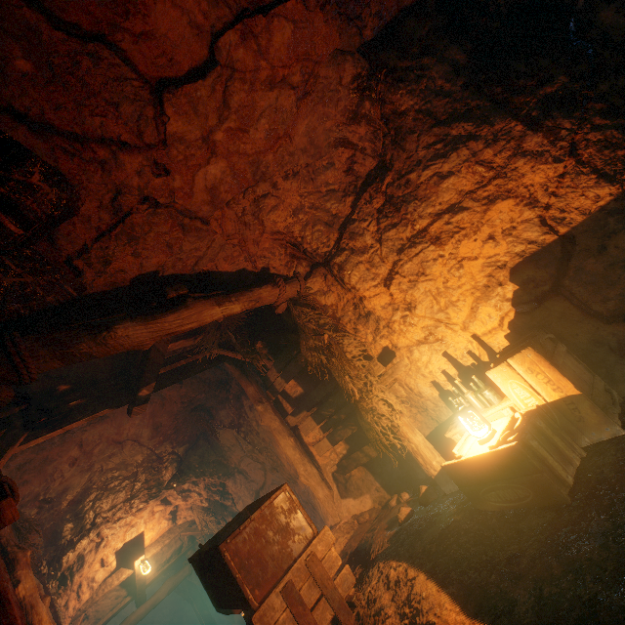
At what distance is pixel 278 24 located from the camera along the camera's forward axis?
258cm

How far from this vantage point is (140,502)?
8.25 metres

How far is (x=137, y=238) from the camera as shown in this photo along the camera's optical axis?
339 cm

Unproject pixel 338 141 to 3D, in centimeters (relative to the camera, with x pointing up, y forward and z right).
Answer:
(233, 425, 35)

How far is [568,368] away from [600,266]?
1.10 meters

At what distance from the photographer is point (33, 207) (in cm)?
232

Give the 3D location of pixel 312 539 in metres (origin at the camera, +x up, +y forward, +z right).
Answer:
(-2.72, 3.75, 0.01)

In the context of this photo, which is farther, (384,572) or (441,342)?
(441,342)

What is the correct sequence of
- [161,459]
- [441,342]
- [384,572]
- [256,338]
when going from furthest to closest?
[161,459] → [256,338] → [441,342] → [384,572]

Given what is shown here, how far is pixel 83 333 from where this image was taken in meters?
2.93

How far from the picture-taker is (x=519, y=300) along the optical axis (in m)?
3.90

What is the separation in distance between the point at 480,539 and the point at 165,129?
4.80 meters

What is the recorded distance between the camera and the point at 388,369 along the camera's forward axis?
516 cm

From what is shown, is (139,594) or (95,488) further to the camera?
(139,594)

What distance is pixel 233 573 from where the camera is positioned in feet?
10.5

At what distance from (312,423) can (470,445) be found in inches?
131

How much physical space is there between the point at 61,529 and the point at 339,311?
748 centimetres

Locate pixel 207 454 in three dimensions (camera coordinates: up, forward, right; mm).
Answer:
(-4192, 9219, -3097)

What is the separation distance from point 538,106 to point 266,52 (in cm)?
272

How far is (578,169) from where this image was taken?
307cm

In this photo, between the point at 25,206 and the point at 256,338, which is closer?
the point at 25,206

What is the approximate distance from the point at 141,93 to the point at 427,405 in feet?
17.3

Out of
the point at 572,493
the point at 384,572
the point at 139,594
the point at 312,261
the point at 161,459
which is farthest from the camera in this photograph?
the point at 139,594
